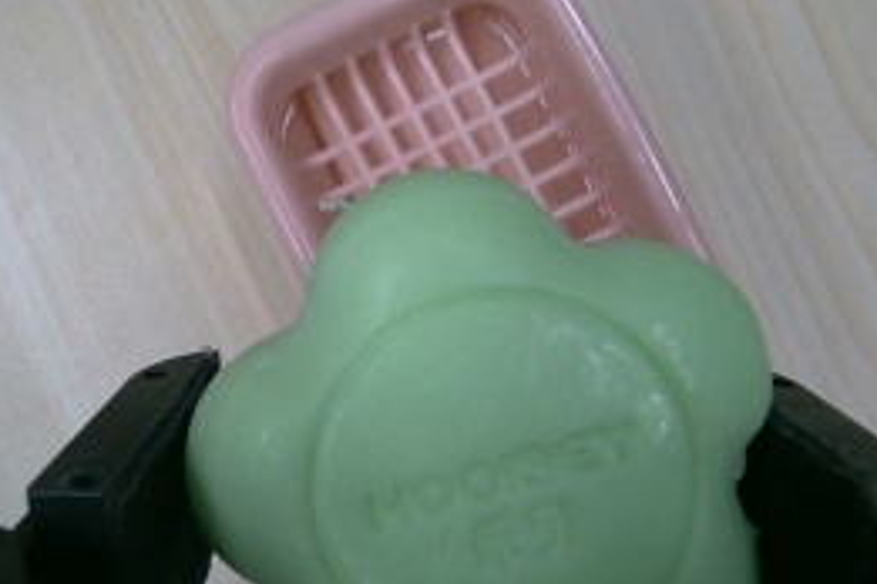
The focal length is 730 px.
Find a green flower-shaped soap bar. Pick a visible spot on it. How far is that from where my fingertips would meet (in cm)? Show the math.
Where the fingertips would meet: at (439, 387), depth ≈ 11.2 cm
Green flower-shaped soap bar: at (468, 444), depth ≈ 6.9 cm
Forward = object depth - fingertip depth = 6.9 - 11.2 = -4.3 cm
Right of the fingertips ≈ -0.1 cm
Down from the fingertips ≈ 0.3 cm
Distance = √(forward² + right² + down²) = √((-4.3)² + (-0.1)² + 0.3²) = 4.3 cm
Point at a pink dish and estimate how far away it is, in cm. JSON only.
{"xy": [445, 68], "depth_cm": 18.2}
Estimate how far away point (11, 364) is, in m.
0.195
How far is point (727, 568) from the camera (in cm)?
7.6
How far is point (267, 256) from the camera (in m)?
0.197
